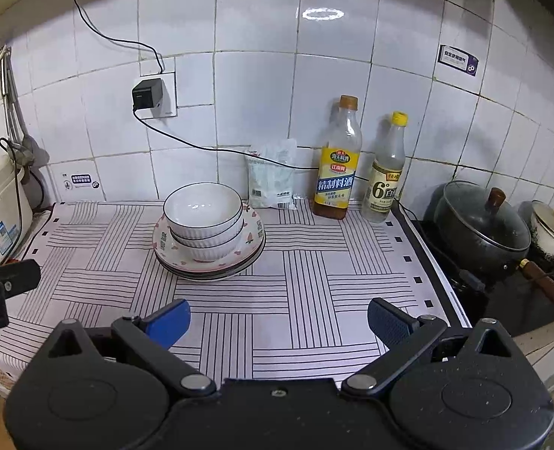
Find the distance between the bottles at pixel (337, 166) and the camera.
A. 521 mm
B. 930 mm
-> A
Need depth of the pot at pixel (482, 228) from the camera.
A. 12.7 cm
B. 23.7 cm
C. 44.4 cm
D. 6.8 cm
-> C
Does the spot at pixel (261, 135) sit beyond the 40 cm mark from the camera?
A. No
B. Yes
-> B
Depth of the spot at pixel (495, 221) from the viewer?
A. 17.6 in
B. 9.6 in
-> A
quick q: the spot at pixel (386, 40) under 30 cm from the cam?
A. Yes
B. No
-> B
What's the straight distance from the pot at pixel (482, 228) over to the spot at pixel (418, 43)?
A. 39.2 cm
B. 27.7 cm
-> A
